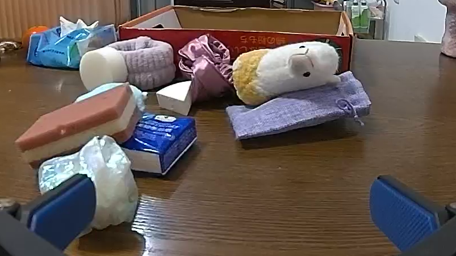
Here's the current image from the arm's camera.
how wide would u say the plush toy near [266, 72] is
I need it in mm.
Approx. 46mm.
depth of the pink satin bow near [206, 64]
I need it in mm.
Approx. 470mm.
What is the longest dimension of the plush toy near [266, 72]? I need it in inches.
Approx. 4.5in.
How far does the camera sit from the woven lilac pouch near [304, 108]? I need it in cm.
Approx. 40.6cm.
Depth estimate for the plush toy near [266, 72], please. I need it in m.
Approx. 0.426m.
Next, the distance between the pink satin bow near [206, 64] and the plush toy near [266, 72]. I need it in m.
Approx. 0.077m.
